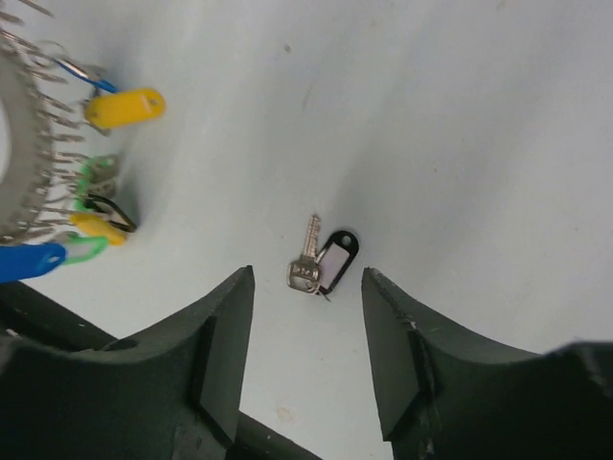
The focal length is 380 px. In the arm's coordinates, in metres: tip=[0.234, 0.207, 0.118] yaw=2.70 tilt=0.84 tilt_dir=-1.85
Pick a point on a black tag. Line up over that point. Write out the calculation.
Black tag: at (321, 261)
Spot straight below the gripper: (340, 246)
Gap right in the picture ≈ -0.014 m
Gap up in the picture ≈ -0.010 m
Picture right, in the arm's axes = (cos(yaw), sin(yaw)) = (cos(2.70), sin(2.70)) = (-0.904, 0.427)
Picture up, in the arm's axes = (-sin(yaw), cos(yaw)) = (-0.427, -0.904)
Move = gap right × picture right + gap up × picture up = -0.014 × (-0.904, 0.427) + (-0.010) × (-0.427, -0.904) = (0.017, 0.003) m
Target = tip + move = (0.234, 0.207) + (0.017, 0.003) = (0.251, 0.210) m
Distance to move = √(0.017² + 0.003²) = 0.017 m
Lined up already (within 0.02 m)? 0.017 < 0.02, so yes
